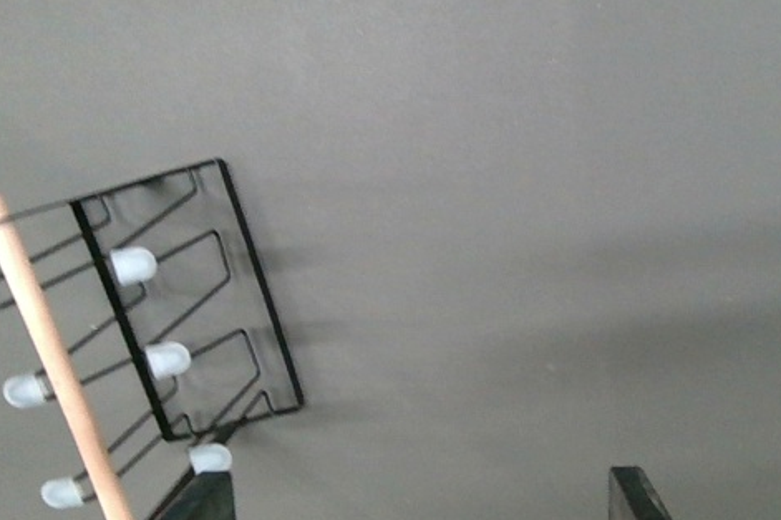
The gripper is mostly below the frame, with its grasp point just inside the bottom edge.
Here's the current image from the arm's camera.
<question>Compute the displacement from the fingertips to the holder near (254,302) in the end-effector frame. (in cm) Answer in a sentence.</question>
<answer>Along the gripper's own axes, the holder near (254,302) is offset from the fingertips by 16.9cm left, 0.0cm up and 38.4cm forward.</answer>
